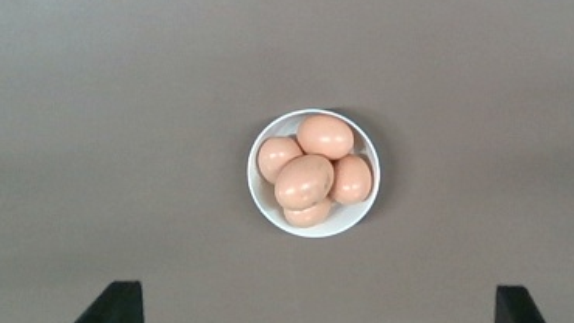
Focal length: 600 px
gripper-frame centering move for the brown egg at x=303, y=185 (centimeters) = left: 3.7 / down: 7.0
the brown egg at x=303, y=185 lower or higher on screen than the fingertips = higher
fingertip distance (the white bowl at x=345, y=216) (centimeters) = 38.9
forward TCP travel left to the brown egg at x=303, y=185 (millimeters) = 344
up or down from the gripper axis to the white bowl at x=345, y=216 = down
